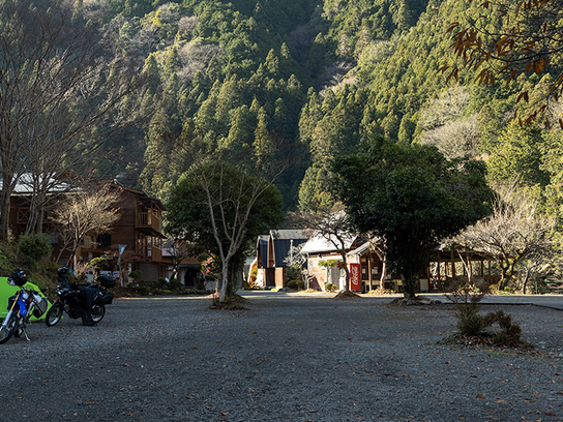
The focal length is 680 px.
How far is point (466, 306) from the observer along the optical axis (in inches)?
530

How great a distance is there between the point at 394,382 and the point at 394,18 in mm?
75241

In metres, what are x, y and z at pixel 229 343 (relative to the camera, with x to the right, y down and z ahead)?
(-0.99, 2.41, 12.55)

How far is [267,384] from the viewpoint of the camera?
8362 mm

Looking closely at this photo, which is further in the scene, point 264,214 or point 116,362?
point 264,214

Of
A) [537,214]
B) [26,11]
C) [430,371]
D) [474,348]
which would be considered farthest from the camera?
[537,214]

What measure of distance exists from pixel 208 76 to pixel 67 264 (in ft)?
119

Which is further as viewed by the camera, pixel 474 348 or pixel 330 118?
pixel 330 118

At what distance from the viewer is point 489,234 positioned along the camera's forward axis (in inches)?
1579

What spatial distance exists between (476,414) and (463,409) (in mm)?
216

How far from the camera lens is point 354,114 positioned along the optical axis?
64.5m

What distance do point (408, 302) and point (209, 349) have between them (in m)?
15.6

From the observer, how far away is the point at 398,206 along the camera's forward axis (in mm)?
25014

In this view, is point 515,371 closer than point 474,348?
Yes

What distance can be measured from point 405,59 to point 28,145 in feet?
166

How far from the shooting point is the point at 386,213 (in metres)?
24.9

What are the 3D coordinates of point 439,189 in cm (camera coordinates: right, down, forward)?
(535, -78, 2494)

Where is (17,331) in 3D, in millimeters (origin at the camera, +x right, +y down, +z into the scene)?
(-5006, 2289, 12472)

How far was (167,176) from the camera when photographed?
5917 cm

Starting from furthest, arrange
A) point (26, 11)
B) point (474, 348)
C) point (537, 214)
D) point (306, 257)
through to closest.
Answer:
point (306, 257) → point (537, 214) → point (26, 11) → point (474, 348)

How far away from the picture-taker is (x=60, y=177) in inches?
1062

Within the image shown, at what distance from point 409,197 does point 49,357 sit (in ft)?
55.1

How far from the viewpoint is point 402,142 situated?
57.3 metres
